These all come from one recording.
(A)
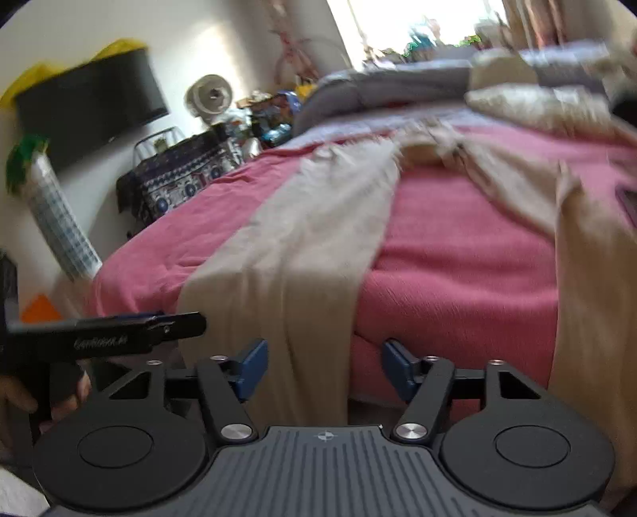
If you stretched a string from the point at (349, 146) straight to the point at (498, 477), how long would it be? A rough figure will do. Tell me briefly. Straight line: 23 inches.
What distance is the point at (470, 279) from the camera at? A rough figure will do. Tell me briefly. 7 inches, roughly.
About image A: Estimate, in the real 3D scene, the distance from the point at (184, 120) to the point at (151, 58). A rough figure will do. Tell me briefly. Somewhere around 20 inches.
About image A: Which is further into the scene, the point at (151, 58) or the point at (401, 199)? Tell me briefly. The point at (151, 58) is further.
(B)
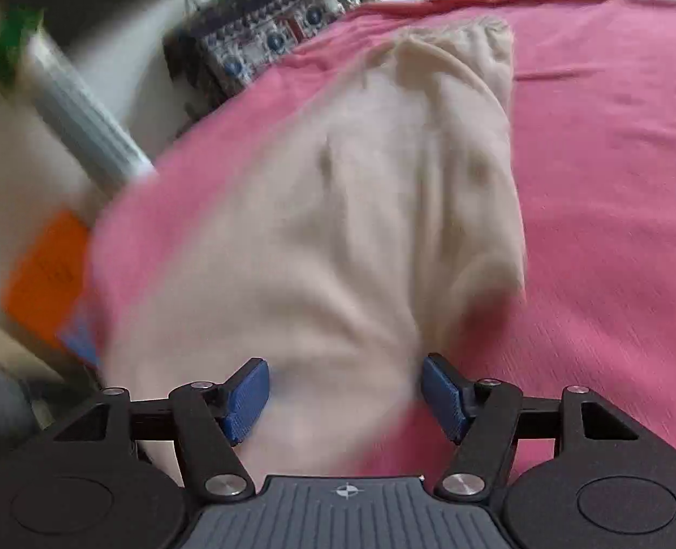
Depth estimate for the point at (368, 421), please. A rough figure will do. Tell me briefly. Estimated at 5 inches.
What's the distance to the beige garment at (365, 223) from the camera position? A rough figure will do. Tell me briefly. 7 inches from the camera.
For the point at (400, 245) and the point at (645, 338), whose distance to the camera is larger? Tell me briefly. The point at (400, 245) is the more distant one.
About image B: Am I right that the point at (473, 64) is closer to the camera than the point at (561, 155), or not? no
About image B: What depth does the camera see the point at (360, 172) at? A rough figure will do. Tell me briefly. Maybe 9 inches.
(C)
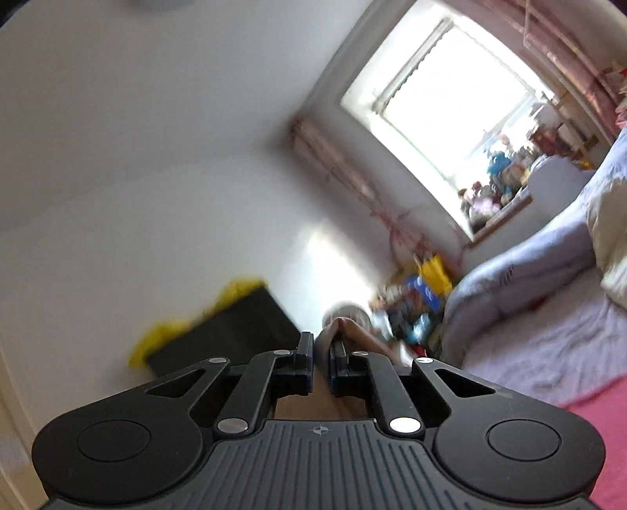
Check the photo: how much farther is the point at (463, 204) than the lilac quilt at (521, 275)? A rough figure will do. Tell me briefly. 64 inches.
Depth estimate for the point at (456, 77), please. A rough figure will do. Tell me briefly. Approximately 86 inches.
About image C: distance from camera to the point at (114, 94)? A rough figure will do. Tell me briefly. Looks like 46 inches.
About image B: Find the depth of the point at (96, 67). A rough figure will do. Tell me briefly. Roughly 43 inches.
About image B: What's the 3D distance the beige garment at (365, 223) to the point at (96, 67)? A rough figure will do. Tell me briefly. That's roughly 57 inches.
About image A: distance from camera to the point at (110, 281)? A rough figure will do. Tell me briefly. About 14 inches from the camera.
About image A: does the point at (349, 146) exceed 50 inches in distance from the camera no
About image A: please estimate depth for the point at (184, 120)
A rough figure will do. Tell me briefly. 61 inches.
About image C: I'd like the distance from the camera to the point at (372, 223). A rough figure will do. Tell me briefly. Its depth is about 107 inches.
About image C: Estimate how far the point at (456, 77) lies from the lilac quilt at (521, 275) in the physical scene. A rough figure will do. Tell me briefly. I'd say 95 inches.
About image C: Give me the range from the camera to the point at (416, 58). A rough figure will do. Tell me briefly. The camera is 85 inches from the point at (416, 58).
